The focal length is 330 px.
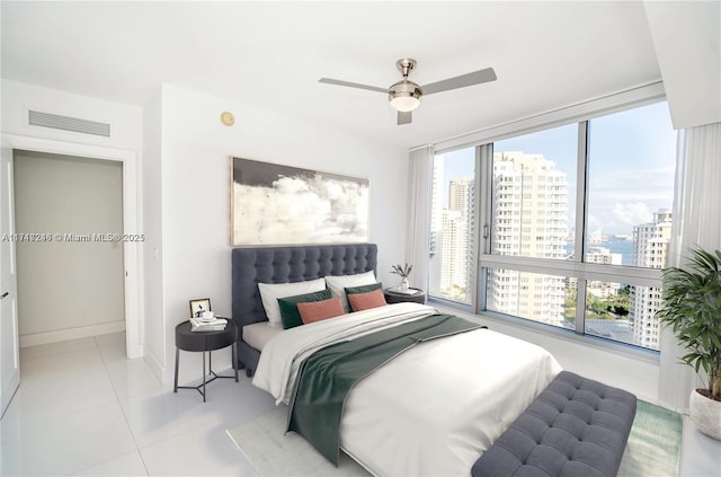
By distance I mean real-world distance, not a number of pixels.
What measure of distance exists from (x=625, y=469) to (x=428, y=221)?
3202 mm

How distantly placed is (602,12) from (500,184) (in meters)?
2.26

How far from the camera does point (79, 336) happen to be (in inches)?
158

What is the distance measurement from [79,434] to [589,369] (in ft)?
13.9

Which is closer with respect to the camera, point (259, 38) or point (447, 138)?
point (259, 38)

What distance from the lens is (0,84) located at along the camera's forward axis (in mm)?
2678

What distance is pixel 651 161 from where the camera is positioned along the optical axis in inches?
117

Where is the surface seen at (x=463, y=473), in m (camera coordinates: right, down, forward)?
(0.46, 1.04, 1.47)

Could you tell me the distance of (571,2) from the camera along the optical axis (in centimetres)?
179

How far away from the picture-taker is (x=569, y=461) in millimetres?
1495

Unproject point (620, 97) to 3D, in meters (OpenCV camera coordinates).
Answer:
(2.28, -1.24, 2.90)

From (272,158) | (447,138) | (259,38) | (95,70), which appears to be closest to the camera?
(259,38)

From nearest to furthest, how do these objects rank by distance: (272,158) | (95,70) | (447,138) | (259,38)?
(259,38) → (95,70) → (272,158) → (447,138)

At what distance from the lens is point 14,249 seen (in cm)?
276

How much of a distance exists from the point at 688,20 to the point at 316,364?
111 inches

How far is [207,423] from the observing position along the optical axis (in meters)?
2.42

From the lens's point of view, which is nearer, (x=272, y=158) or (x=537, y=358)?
(x=537, y=358)

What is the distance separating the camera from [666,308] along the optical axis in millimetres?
2656

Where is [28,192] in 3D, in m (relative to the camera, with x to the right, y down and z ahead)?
(-3.68, -0.51, 3.66)

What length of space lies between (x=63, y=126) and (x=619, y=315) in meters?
5.45

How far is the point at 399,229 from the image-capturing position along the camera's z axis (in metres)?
4.90

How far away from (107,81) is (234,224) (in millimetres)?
1549

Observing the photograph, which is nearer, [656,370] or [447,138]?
[656,370]
